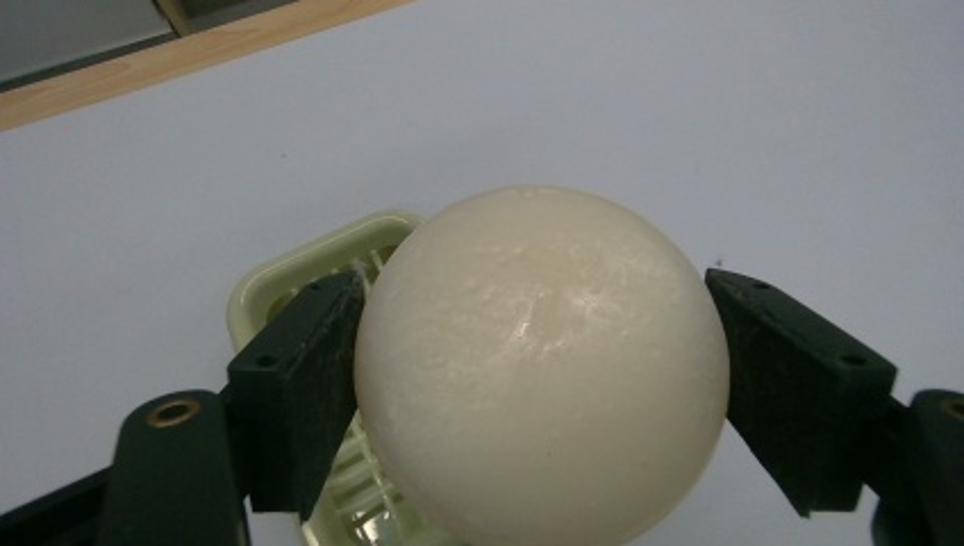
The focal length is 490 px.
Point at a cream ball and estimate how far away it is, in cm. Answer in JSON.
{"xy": [544, 365], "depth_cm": 7.3}
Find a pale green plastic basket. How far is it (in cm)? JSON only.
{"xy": [362, 515], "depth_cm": 16.2}
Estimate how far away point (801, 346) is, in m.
0.07
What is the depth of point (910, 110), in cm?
26.1
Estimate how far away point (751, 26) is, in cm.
29.8
